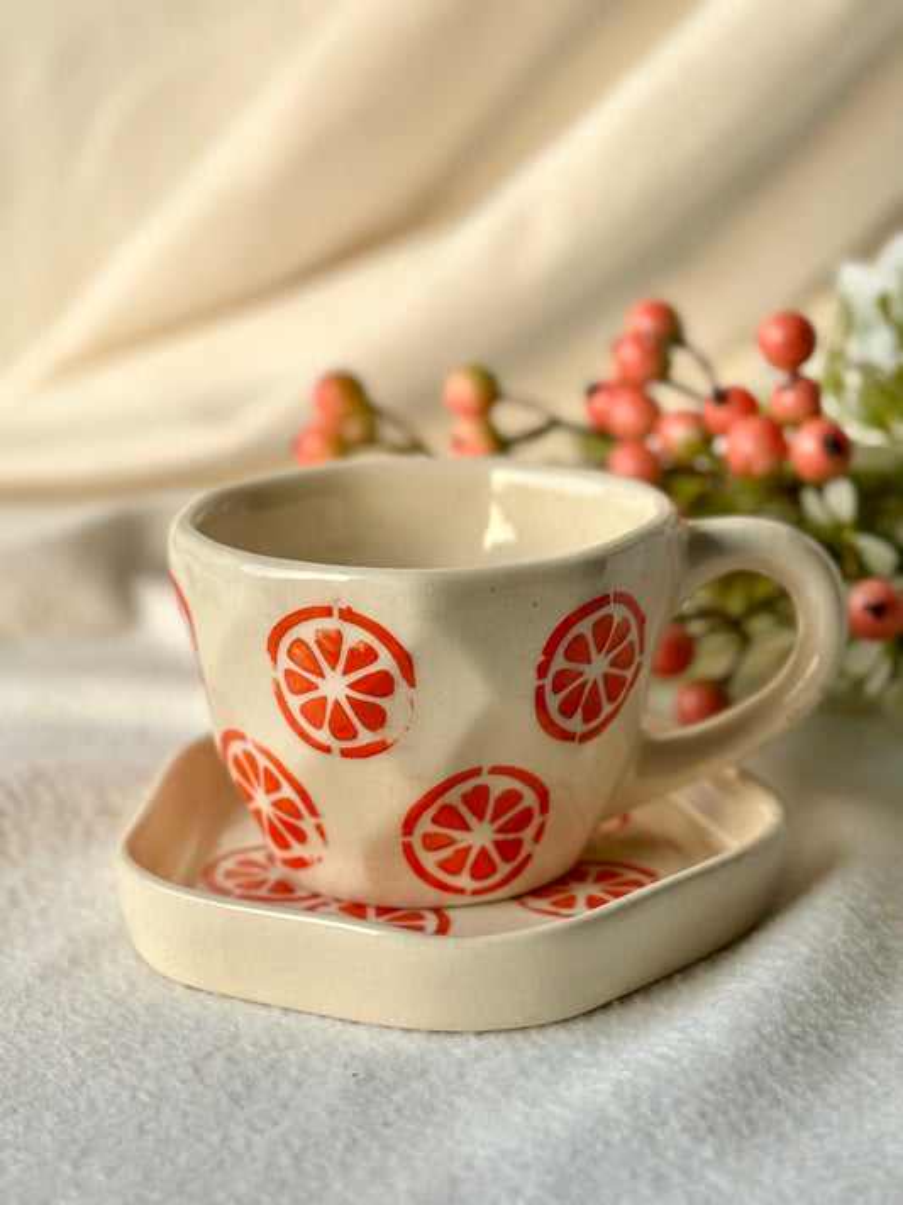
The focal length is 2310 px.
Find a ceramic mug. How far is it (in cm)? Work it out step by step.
Position in the image: (466, 661)
Edges: (207, 682), (842, 636)
Apparent span = sqrt((842 - 207)^2 + (682 - 636)^2) = 637 px
Real span: about 11.2 cm
Distance from the camera = focal length * real span / apparent span = 2310 * 11.2 / 637 = 40.6 cm
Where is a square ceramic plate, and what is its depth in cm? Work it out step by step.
Position in the image: (443, 951)
Edges: (127, 916), (768, 900)
Apparent span = sqrt((768 - 127)^2 + (916 - 900)^2) = 641 px
Real span: about 11.2 cm
Distance from the camera = focal length * real span / apparent span = 2310 * 11.2 / 641 = 40.4 cm
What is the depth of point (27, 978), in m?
0.418
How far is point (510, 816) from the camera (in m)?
0.409
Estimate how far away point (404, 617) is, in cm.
38.6
